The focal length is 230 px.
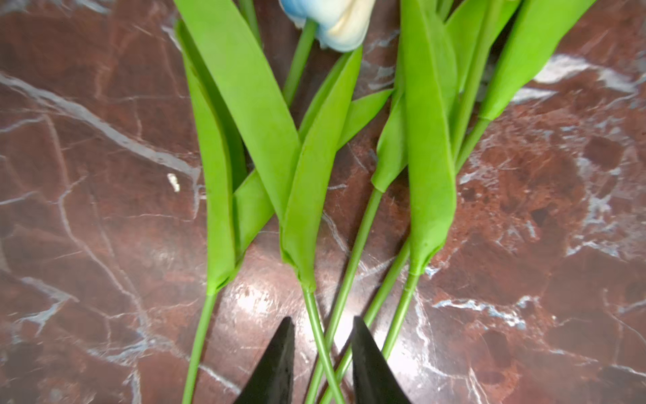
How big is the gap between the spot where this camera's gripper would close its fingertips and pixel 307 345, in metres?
0.043

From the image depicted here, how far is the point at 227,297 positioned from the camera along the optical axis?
0.122 m

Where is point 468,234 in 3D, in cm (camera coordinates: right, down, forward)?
(7.6, 1.6, 11.8)

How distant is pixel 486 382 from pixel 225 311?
15.8 centimetres

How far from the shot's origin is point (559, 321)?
0.419ft

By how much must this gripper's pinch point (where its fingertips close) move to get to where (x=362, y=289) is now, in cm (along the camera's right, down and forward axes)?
(2.3, -0.6, 2.8)

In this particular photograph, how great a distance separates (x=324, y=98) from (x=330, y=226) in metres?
0.057

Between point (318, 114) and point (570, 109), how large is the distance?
0.122 meters

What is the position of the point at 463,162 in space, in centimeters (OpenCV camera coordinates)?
(6.6, -1.7, 10.6)

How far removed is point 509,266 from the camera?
121 mm

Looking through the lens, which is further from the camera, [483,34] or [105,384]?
[105,384]

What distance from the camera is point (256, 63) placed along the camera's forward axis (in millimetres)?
75

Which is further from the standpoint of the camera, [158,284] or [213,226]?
[158,284]

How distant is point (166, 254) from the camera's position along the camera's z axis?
0.386 feet

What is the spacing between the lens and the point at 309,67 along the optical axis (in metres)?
0.101

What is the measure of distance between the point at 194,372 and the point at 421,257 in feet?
0.451

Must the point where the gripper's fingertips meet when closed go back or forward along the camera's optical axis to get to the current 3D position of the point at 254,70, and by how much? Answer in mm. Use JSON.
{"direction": "back", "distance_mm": 19}

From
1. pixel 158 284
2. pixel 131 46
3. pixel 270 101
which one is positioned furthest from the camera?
pixel 158 284

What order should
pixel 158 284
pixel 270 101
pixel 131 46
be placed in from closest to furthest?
pixel 270 101
pixel 131 46
pixel 158 284

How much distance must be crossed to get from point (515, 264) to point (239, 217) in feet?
0.470

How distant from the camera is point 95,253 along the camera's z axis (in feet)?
0.384

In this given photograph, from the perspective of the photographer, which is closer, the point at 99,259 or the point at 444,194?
the point at 444,194

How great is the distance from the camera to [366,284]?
0.122 metres

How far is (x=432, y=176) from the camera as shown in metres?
0.089

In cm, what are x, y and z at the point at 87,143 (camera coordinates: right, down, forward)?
(-11.1, -2.6, 10.7)

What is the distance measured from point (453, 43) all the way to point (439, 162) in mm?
44

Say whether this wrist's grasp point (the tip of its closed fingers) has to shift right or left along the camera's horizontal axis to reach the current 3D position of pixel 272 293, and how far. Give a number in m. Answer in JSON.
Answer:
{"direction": "left", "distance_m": 0.026}
